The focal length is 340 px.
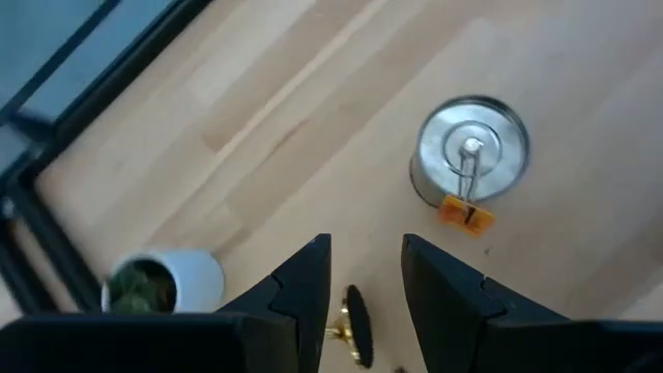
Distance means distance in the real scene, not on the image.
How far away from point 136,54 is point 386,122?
0.30 metres

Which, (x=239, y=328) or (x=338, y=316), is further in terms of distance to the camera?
(x=338, y=316)

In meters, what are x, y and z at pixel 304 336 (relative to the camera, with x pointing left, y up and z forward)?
(0.006, -0.028, 0.063)

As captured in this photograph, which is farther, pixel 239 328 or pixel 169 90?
pixel 169 90

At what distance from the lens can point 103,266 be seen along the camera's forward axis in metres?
0.36

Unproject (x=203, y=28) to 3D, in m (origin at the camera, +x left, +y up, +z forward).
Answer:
(0.151, 0.186, 0.383)

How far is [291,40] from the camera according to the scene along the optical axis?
36.2cm

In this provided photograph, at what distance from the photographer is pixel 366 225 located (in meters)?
0.32

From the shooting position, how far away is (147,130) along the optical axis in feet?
1.24

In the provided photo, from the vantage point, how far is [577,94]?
12.03 inches

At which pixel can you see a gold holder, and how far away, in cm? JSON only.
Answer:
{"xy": [347, 328], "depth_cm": 26.0}

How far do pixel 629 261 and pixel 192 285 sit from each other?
0.37 m

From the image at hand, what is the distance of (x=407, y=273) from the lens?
0.10m

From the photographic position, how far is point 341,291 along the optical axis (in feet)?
1.04

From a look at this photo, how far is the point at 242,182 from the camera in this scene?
1.143 ft

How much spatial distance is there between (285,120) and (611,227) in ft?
1.03

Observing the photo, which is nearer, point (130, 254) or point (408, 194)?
point (408, 194)

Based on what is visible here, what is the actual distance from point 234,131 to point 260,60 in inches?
3.26
